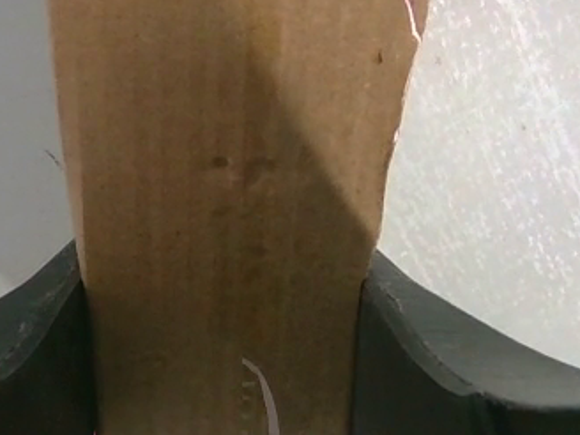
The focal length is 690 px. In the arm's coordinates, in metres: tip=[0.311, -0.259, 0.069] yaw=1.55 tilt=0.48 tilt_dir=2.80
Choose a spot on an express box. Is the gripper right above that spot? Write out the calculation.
Express box: pixel (225, 75)
Where the gripper would land: (222, 232)
Offset right in the image: about -0.005 m
Offset up in the image: about 0.049 m
Image right, in the arm's axes = (cos(yaw), sin(yaw)) = (cos(1.55), sin(1.55)) = (0.021, 1.000)
Image up, in the arm's axes = (-sin(yaw), cos(yaw)) = (-1.000, 0.021)
Move = offset right * image right + offset up * image up = -0.005 * (0.021, 1.000) + 0.049 * (-1.000, 0.021) = (-0.049, -0.004) m
Goal = tip + move = (0.311, -0.259) + (-0.049, -0.004) = (0.262, -0.263) m
Length of the move = sqrt((-0.049)^2 + (-0.004)^2) = 0.049 m
Lined up (within 0.02 m)? 0.049 >= 0.02, so no
